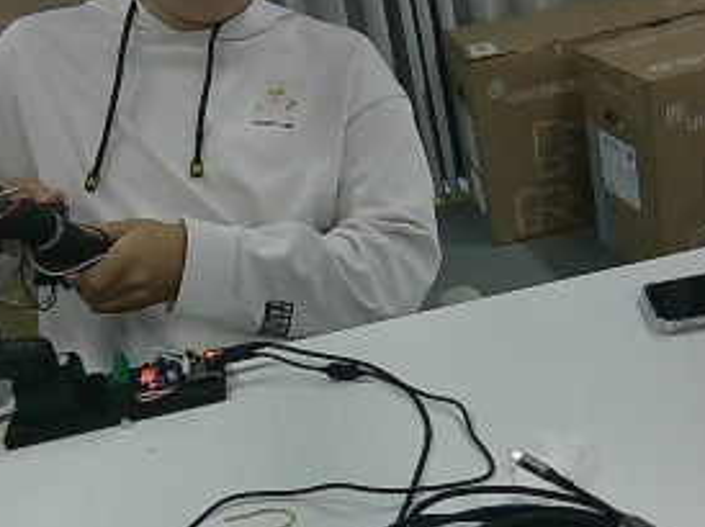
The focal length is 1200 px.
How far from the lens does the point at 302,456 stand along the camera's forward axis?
3.032ft

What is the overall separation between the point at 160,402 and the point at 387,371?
20.0 centimetres

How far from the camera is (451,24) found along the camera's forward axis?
3268 mm

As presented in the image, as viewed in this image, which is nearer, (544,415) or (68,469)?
(544,415)

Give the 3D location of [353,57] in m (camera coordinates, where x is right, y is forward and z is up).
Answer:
(0.001, 1.400, 0.235)

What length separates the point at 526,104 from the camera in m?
2.930

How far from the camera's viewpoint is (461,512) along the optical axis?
0.777 metres

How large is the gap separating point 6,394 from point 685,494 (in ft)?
2.102

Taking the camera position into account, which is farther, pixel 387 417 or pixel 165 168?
pixel 165 168

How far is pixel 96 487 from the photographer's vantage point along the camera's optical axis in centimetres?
94.0

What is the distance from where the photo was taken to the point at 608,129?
2753mm

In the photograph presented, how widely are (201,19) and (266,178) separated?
0.192 meters

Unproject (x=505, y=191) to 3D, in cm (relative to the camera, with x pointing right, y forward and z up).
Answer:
(38.2, 302.0, 17.8)

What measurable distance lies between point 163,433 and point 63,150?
486 mm

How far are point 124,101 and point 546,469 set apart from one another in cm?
76.8

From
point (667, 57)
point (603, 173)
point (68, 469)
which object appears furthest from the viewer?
point (603, 173)

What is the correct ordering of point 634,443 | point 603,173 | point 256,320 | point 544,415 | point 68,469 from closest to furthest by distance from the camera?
point 634,443 → point 544,415 → point 68,469 → point 256,320 → point 603,173

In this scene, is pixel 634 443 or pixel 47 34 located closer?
pixel 634 443

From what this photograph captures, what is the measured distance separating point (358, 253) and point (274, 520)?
503 mm

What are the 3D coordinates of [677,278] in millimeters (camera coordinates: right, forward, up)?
(287, 1062, -14)

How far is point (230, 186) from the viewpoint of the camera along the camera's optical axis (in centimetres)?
132.8

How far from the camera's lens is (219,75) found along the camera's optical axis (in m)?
1.361

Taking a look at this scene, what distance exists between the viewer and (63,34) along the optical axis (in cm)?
140.9
